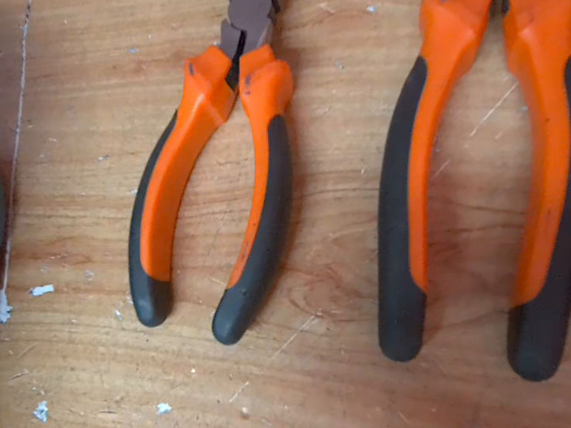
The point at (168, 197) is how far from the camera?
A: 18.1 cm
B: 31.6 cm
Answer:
A: 18.1 cm
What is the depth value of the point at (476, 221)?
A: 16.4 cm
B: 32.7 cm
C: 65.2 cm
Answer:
A: 16.4 cm
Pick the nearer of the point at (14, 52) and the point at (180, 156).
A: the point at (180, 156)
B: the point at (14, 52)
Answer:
A: the point at (180, 156)
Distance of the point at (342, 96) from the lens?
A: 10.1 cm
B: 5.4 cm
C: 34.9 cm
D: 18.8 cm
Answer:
D: 18.8 cm
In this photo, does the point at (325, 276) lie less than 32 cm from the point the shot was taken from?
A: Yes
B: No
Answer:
A: Yes
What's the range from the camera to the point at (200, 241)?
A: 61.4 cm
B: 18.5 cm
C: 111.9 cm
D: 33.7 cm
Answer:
B: 18.5 cm
